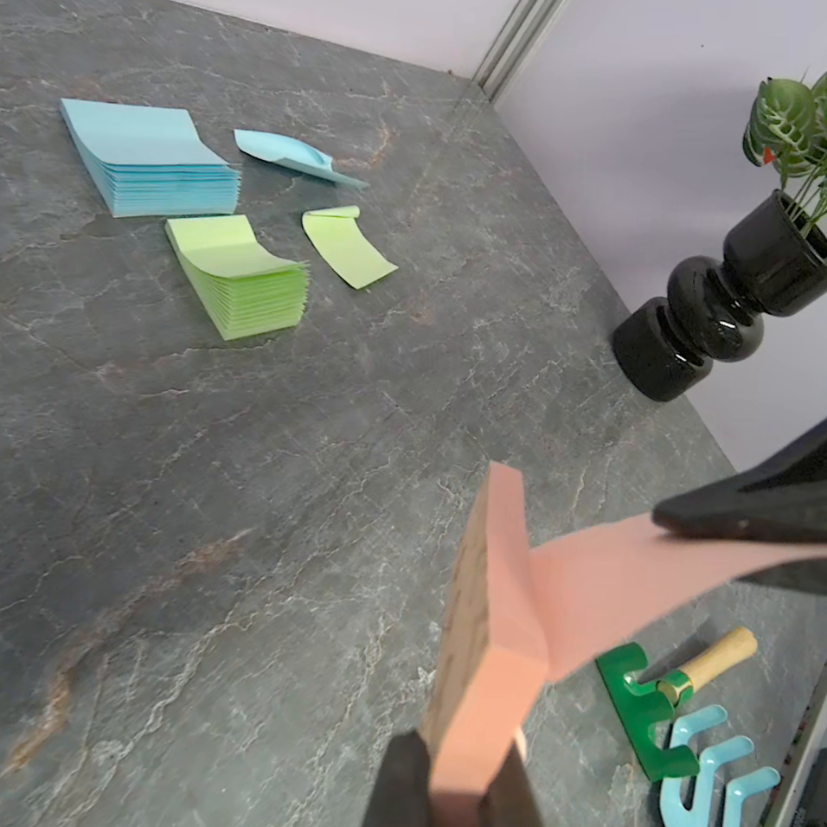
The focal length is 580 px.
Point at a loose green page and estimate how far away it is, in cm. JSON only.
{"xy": [349, 246], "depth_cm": 43.0}
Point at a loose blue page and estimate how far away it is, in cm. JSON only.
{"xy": [297, 156], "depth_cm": 43.1}
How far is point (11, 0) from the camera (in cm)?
36.7
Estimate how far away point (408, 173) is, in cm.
52.6
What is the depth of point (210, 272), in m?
0.327
